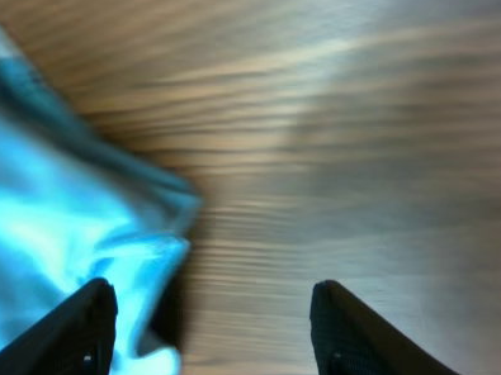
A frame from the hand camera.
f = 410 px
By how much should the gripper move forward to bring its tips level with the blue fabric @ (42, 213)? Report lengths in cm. 8.3 centimetres
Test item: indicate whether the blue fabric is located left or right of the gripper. Left
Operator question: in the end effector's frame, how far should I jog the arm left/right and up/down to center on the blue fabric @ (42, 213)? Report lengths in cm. 7.7 centimetres to the left, 3.1 centimetres down
